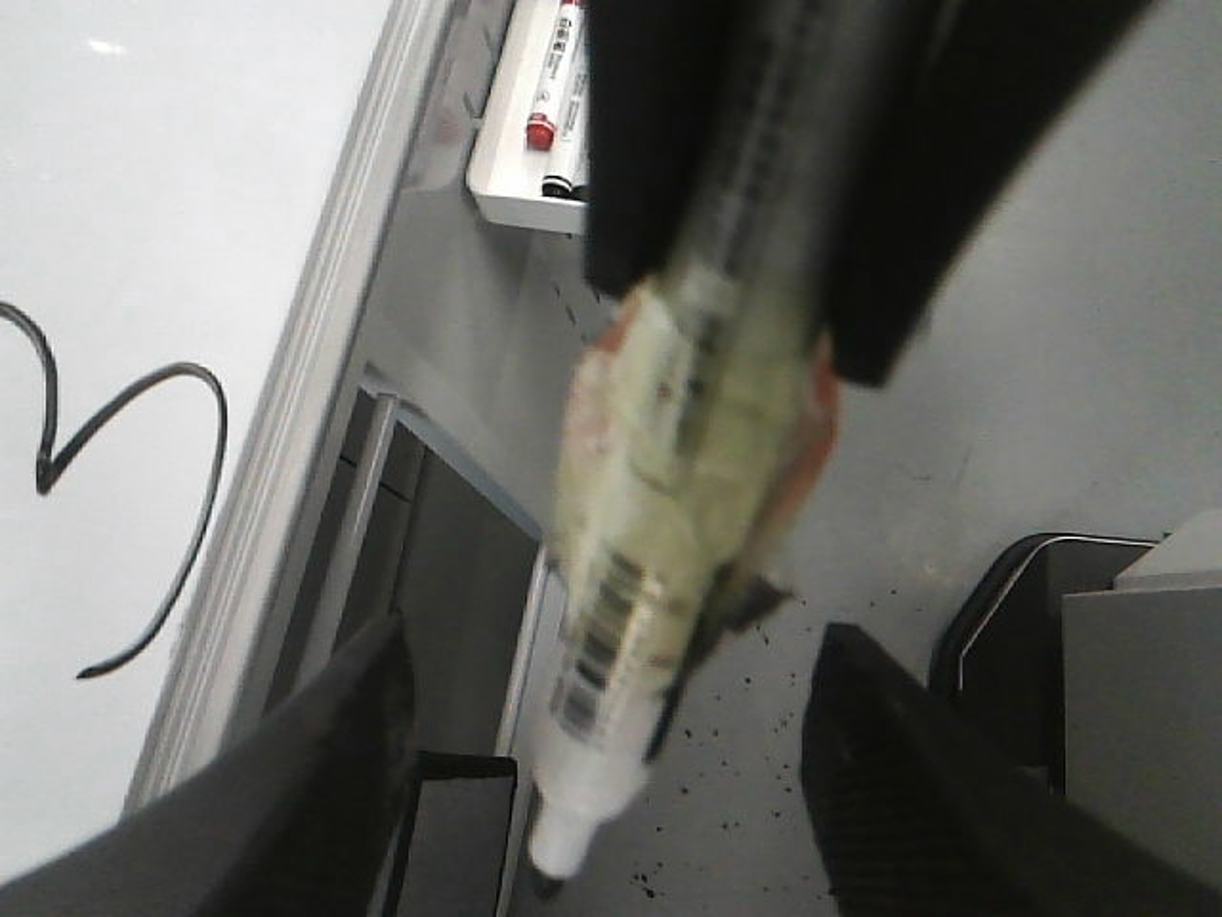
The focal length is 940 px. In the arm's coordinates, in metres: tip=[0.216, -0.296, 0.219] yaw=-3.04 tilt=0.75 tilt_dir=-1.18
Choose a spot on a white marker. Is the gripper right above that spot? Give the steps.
White marker: at (566, 33)
Spot straight below the gripper: (608, 688)
Offset right in the picture ≈ -0.087 m
Offset up in the picture ≈ 0.340 m
Picture right, in the arm's axes = (cos(yaw), sin(yaw)) = (cos(-3.04), sin(-3.04)) = (-0.995, -0.101)
Picture up, in the arm's axes = (-sin(yaw), cos(yaw)) = (0.101, -0.995)
Move = offset right × picture right + offset up × picture up = -0.087 × (-0.995, -0.101) + 0.340 × (0.101, -0.995) = (0.121, -0.330) m
New position = tip + move = (0.216, -0.296) + (0.121, -0.330) = (0.337, -0.626) m
Length of the move = √(0.121² + (-0.330)²) = 0.351 m
Lined up (within 0.02 m)? 0.351 ≥ 0.02, so no
